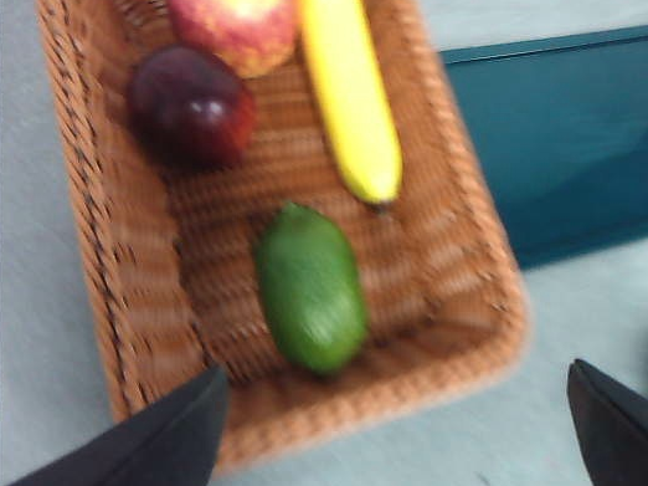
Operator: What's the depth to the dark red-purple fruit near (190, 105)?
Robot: approx. 271 mm
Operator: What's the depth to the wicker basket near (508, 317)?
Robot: approx. 284 mm
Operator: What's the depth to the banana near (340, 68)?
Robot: approx. 315 mm
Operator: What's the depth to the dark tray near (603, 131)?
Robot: approx. 408 mm
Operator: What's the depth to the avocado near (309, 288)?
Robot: approx. 264 mm
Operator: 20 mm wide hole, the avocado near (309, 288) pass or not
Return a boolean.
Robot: false
